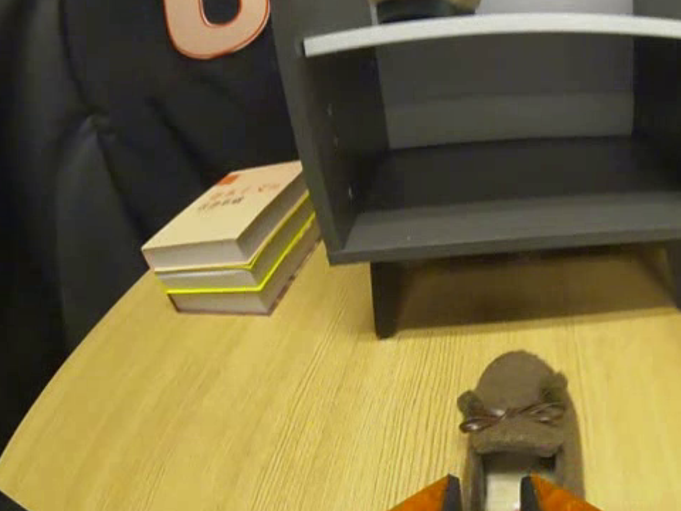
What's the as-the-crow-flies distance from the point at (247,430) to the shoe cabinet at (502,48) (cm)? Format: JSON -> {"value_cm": 59.3}
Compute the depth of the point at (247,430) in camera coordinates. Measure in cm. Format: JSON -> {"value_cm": 39.4}
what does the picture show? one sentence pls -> A gripper's view of a light wood tabletop with a brown bow-tied shoe in front of a dark grey shelf unit, with books stacked to the left against black fabric.
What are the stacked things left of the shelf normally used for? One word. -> Reading
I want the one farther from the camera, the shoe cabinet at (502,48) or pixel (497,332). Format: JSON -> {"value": "shoe cabinet at (502,48)"}
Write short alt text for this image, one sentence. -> A brown shoe with a bow sits between orange gripper tips on a wooden table, near a dark shelf and a stack of books.
